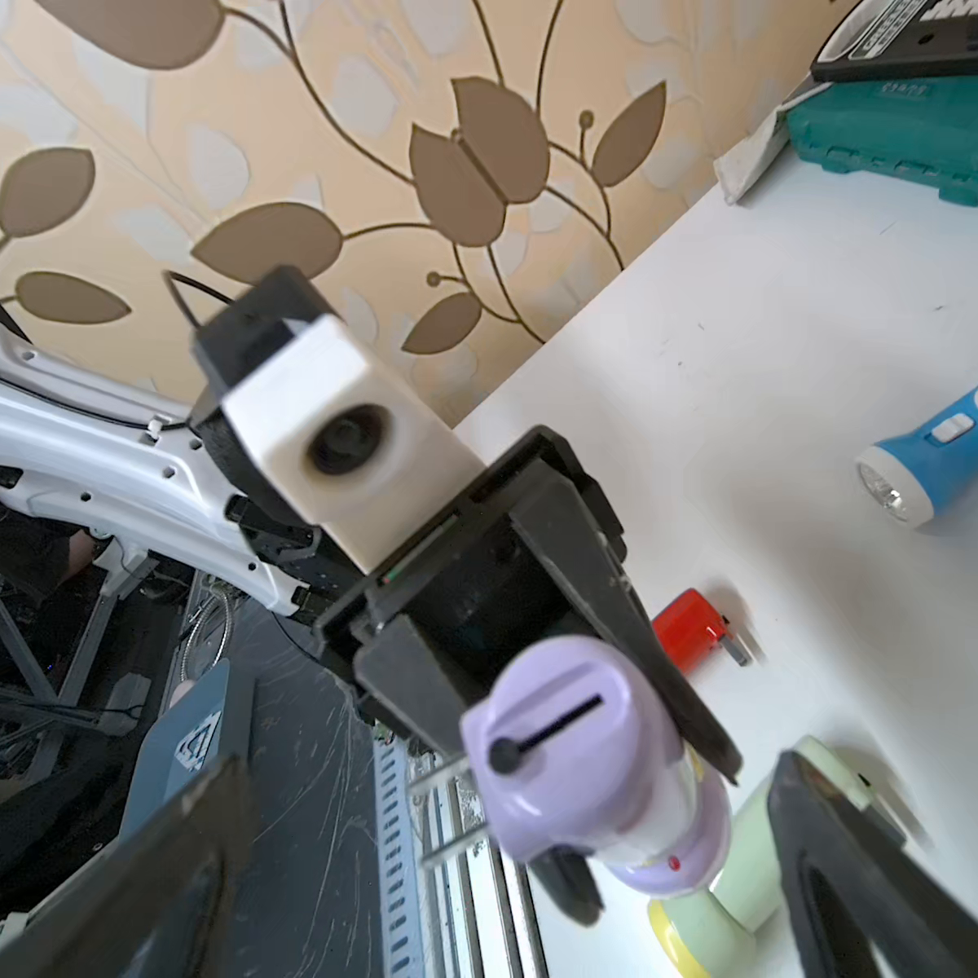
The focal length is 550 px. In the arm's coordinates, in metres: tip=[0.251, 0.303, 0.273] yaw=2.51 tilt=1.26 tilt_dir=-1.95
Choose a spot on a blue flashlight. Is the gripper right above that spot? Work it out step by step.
Blue flashlight: pixel (922, 466)
Where the gripper would land: (547, 804)
Gap right in the image ≈ 0.105 m
Gap up in the image ≈ 0.177 m
Image right, in the arm's axes = (cos(yaw), sin(yaw)) = (cos(2.51), sin(2.51)) = (-0.807, 0.590)
Image up, in the arm's axes = (-sin(yaw), cos(yaw)) = (-0.590, -0.807)
Move = gap right * image right + gap up * image up = 0.105 * (-0.807, 0.590) + 0.177 * (-0.590, -0.807) = (-0.189, -0.081) m
New position = tip + move = (0.251, 0.303) + (-0.189, -0.081) = (0.062, 0.222) m
Distance to move = sqrt((-0.189)^2 + (-0.081)^2) = 0.206 m
Lined up (within 0.02 m)? 0.206 >= 0.02, so no
